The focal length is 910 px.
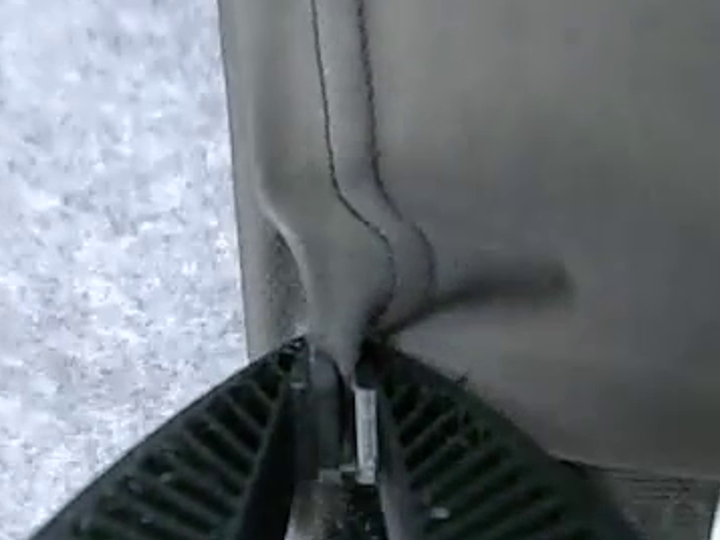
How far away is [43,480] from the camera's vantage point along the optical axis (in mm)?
161

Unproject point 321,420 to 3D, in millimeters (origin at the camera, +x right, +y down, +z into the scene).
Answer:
(-5, 20, 122)

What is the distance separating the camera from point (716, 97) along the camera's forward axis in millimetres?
125

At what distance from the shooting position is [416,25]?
0.409 feet

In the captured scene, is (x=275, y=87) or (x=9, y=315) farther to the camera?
(x=9, y=315)

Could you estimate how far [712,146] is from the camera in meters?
0.126

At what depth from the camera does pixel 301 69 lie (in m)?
0.127

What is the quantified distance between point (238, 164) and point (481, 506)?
0.064 metres

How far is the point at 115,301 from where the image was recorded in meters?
0.148

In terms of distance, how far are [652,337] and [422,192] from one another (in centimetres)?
4.0

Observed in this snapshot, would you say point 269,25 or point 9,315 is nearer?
point 269,25

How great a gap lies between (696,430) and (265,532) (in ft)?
0.226

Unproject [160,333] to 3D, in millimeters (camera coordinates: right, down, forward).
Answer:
(-32, 10, 150)

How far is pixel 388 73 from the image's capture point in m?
0.127

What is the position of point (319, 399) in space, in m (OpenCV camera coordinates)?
(-0.005, 0.017, 0.122)

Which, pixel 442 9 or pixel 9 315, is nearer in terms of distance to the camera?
pixel 442 9

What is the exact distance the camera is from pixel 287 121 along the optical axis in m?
0.129

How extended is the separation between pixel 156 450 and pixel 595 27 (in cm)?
7.9

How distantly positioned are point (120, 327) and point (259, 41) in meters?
0.054

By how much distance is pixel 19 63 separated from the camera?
0.136 metres
